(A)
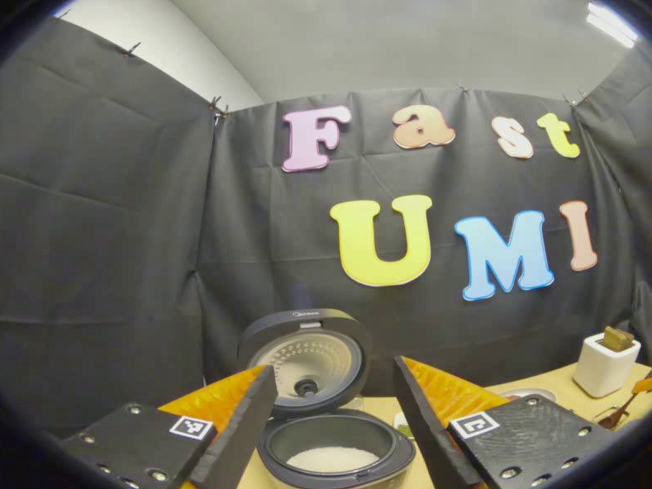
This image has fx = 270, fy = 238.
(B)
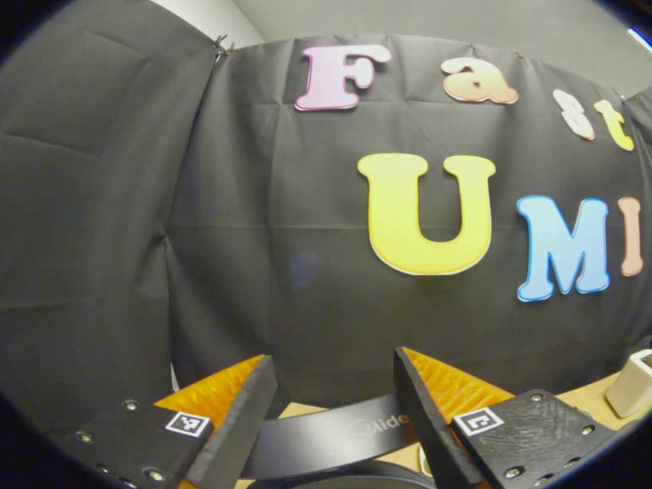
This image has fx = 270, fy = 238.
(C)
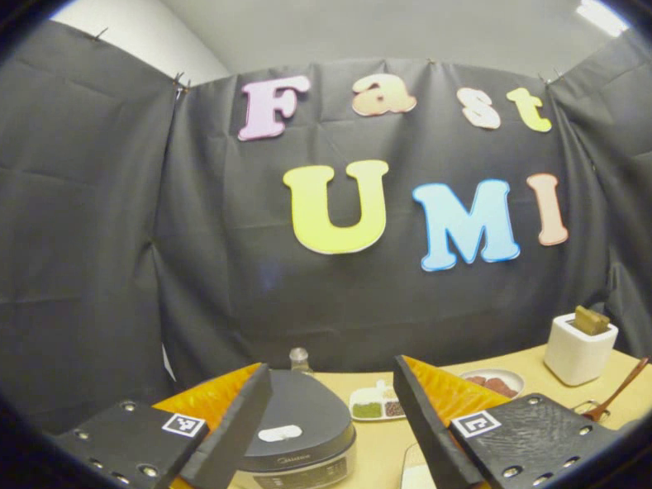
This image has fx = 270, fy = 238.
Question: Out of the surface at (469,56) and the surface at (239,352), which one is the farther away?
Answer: The surface at (469,56) is deeper.

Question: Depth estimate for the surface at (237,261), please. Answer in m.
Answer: 0.87 m.

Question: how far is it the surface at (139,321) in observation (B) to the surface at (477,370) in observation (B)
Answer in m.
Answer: Estimated: 0.90 m.

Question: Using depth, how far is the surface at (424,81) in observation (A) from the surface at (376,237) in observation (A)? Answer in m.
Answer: Estimated: 2.88 m.

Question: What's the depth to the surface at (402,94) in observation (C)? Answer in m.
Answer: 0.87 m or so.

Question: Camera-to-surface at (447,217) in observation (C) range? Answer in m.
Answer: Approximately 0.82 m.

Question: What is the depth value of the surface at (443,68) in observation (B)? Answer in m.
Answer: Around 0.61 m.

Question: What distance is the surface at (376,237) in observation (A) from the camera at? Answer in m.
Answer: Depth: 0.89 m.

